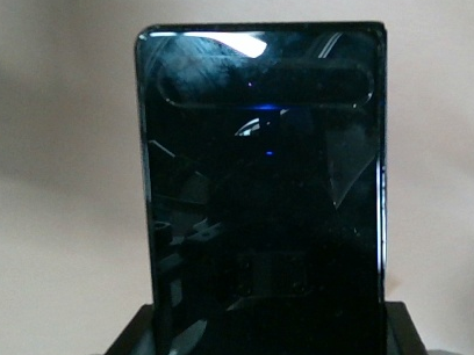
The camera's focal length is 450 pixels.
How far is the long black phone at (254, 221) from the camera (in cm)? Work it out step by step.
True size ≈ 7.0 cm
Endpoints: (148, 221), (385, 221)
Apparent size = 385 − 148 = 237 px
Depth = focal length × true size ÷ apparent size = 450 × 7.0 ÷ 237 = 13.3 cm
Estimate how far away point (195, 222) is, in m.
0.130
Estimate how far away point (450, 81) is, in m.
0.352
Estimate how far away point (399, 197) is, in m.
0.383
